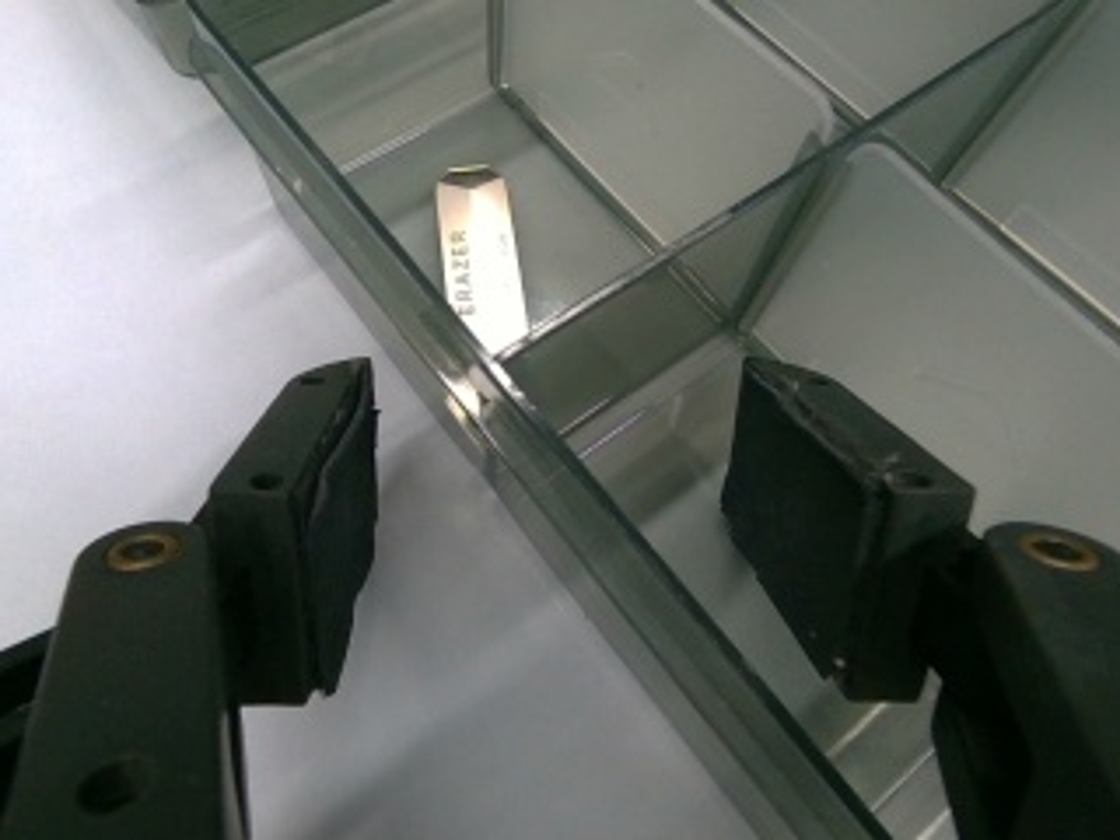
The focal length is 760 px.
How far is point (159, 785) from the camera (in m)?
0.044
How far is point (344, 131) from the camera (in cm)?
13.6
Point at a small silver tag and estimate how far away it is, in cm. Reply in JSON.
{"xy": [477, 246], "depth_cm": 11.9}
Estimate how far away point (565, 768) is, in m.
0.096
